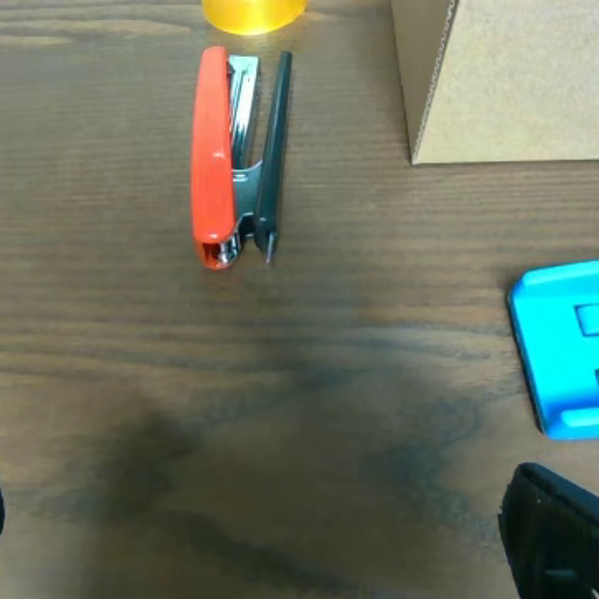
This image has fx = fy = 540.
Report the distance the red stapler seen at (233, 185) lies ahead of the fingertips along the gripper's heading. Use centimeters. 12.8 cm
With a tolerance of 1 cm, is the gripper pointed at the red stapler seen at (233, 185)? no
